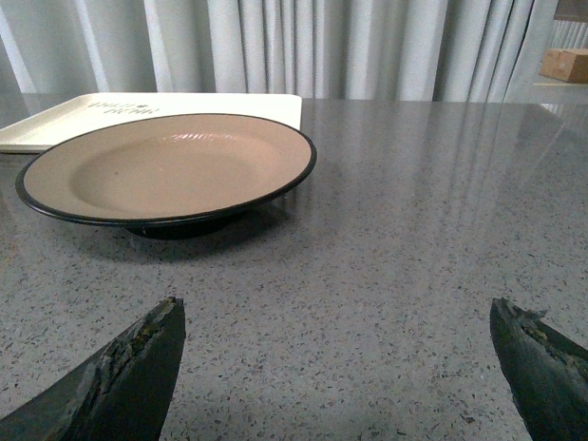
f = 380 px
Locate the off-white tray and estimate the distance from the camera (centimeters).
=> (x=136, y=108), 61 cm
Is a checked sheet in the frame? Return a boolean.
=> false
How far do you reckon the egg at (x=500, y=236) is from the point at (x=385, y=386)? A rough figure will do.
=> can't see any egg
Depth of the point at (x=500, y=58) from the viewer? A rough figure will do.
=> 62 cm
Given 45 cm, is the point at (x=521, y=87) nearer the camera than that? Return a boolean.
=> false
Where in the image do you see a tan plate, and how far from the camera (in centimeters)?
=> (x=174, y=168), 35 cm
